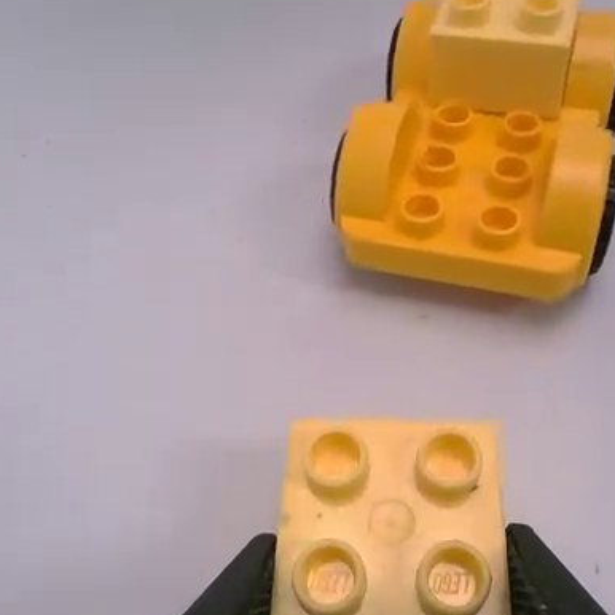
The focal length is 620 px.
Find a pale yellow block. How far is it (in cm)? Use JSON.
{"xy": [391, 599], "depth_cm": 8.1}
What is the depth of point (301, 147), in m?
0.180
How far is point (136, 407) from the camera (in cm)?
13.3
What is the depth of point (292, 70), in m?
0.202
